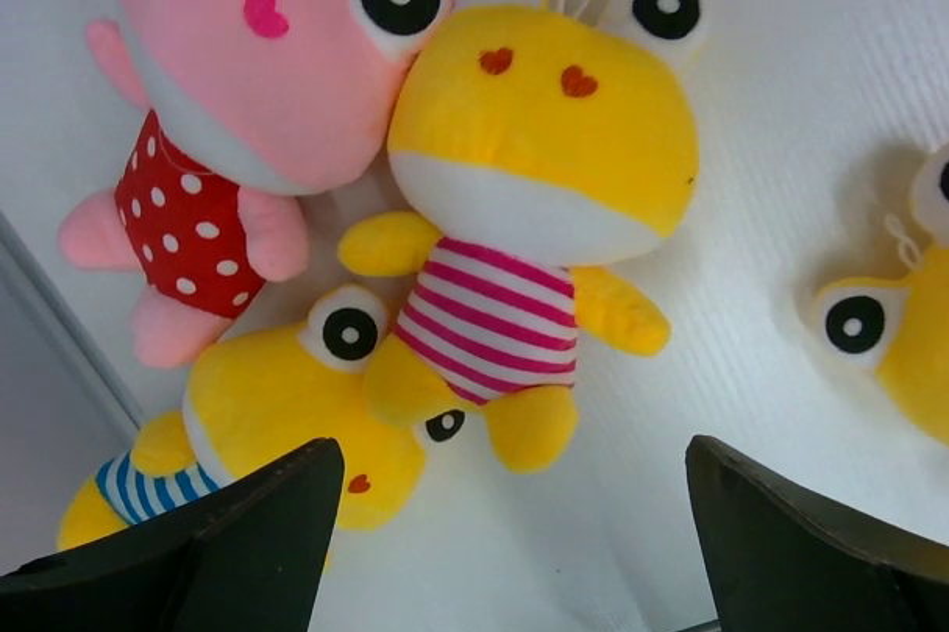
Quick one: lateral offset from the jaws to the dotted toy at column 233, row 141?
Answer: For the dotted toy at column 233, row 141: 10.2 cm left.
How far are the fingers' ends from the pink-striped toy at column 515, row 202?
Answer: Around 10.6 cm to the pink-striped toy at column 515, row 202.
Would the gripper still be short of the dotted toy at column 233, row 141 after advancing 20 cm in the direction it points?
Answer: no
